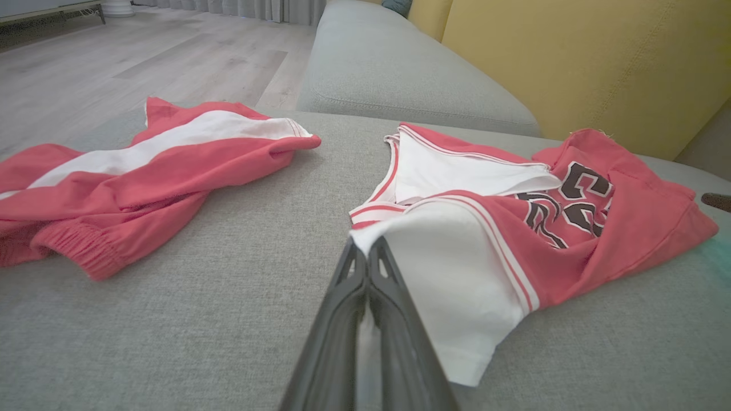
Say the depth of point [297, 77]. Roughly 163.3 centimetres.
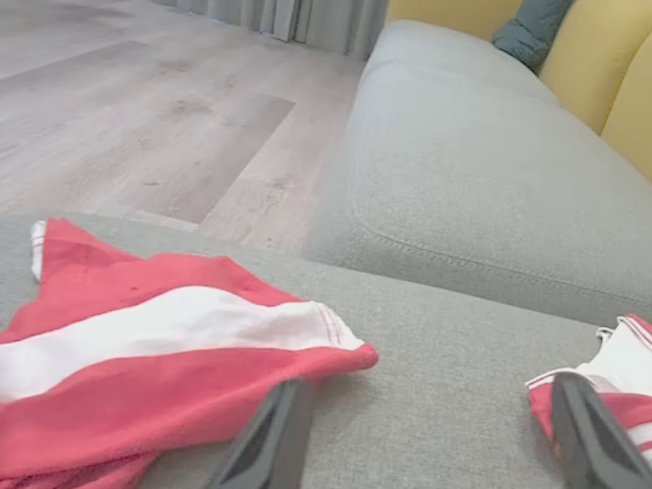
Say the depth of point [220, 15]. Roughly 369.7 centimetres.
